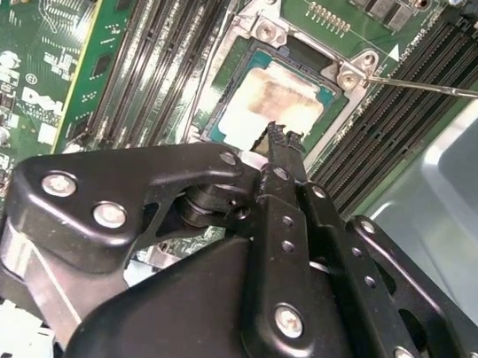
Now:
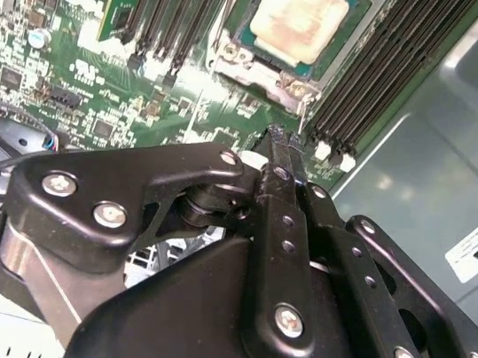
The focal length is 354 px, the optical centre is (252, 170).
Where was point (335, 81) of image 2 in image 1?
[313, 170]
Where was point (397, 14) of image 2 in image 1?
[375, 112]
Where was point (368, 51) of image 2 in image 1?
[346, 145]
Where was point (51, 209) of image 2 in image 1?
on the gripper
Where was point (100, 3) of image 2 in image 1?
[59, 103]
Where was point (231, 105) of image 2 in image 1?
hidden
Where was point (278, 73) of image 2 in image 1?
hidden
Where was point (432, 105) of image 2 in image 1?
[413, 199]
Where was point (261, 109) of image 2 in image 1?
hidden
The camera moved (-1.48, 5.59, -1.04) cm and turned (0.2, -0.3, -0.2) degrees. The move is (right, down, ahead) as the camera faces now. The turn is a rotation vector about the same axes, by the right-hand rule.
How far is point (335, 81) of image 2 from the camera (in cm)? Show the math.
Match in image 1: (313, 170)
Lens distortion: small
Corrected for the turn = (313, 170) rotated by (-0.2, 0.3, 0.2) degrees = (315, 171)
Shift in y = 171 - 81 = 90 px
Pixels from centre = 171 - 170 = 1 px
Depth = (focal length * move down - pixels from centre * move ahead) / shift = (354 * 5.59 - 1 * (-1.04)) / 90 = (1978.86 - (-1.04)) / 90 = 1979.9 / 90 = 22.0 cm
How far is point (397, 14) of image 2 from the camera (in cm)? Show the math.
Match in image 1: (375, 112)
Lens distortion: small
Corrected for the turn = (375, 112) rotated by (-0.2, 0.3, 0.2) degrees = (377, 114)
Shift in y = 114 - 14 = 100 px
Pixels from centre = 114 - 170 = -56 px
Depth = (focal length * move down - pixels from centre * move ahead) / shift = (354 * 5.59 - (-56) * (-1.04)) / 100 = (1978.86 - 58.24) / 100 = 1920.62 / 100 = 19.2 cm
